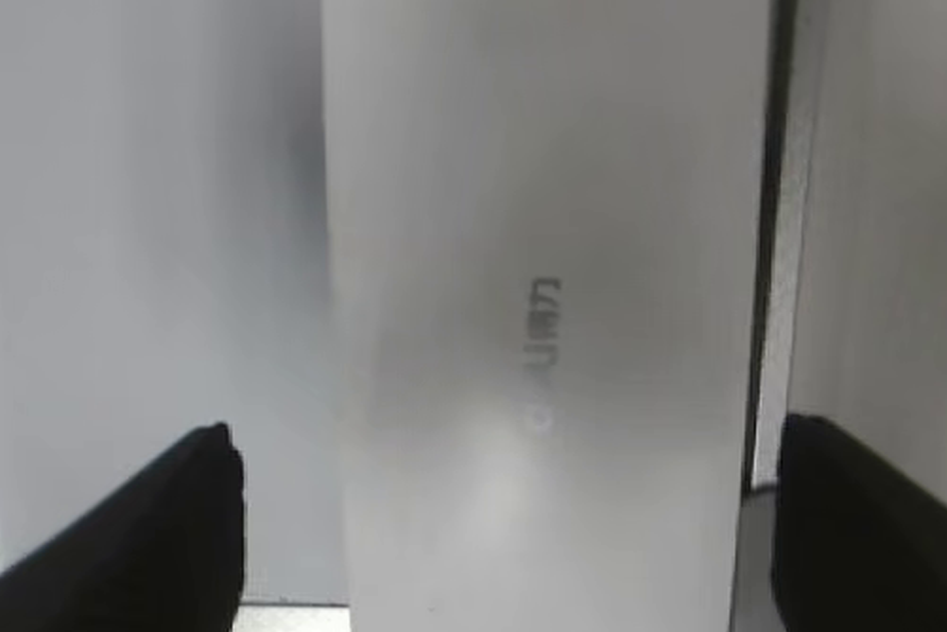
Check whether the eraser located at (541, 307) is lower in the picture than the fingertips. No.
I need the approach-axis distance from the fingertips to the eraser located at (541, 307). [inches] The along-axis distance from the fingertips to the eraser located at (541, 307) works out to 1.2 inches.
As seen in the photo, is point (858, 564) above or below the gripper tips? Point (858, 564) appears below the gripper tips in the photo.
